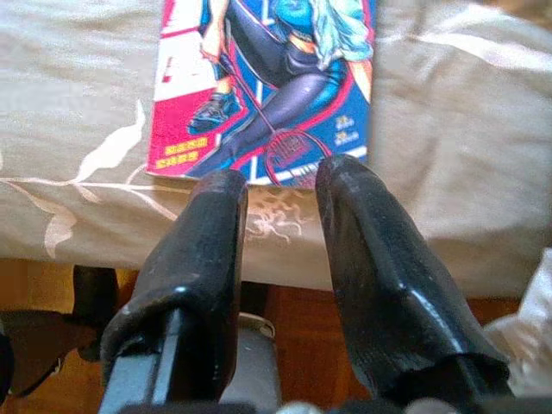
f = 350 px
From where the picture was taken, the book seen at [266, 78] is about 9 inches away.
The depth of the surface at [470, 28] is 9 inches.
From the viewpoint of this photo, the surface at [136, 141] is 10 inches away.
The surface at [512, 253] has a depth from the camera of 9 inches.
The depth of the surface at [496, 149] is 9 inches.
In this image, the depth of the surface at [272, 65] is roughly 9 inches.
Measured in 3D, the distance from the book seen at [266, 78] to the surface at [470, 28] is 6 inches.
